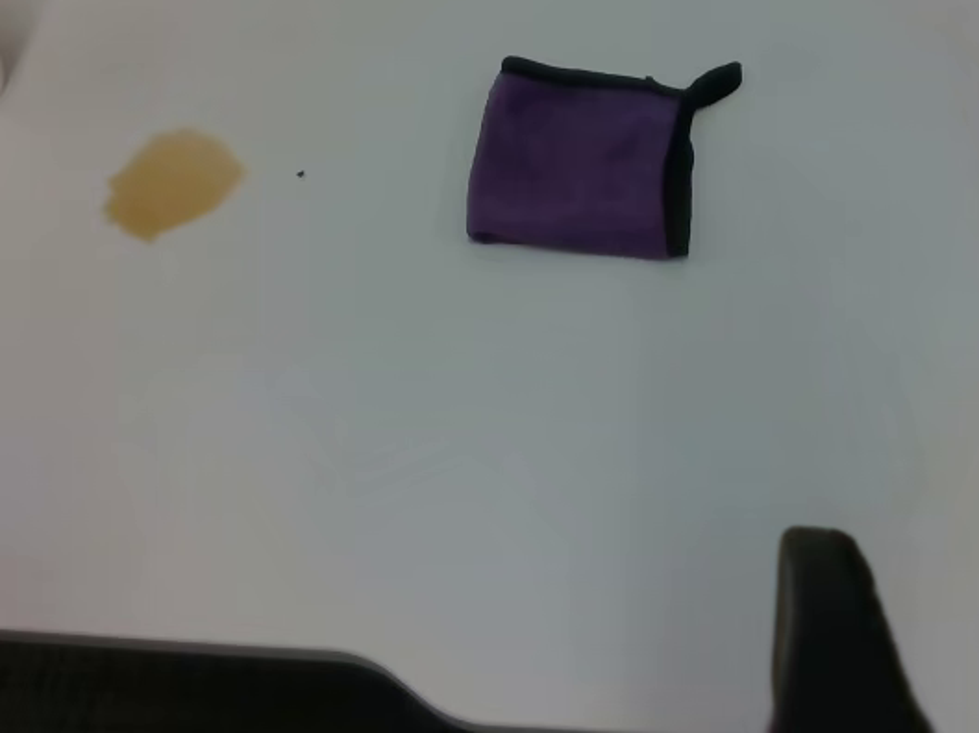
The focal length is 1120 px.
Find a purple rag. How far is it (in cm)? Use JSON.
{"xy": [576, 182], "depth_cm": 58.0}
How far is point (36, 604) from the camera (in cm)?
47.6
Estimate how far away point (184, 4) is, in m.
0.662
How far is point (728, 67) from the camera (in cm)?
63.7
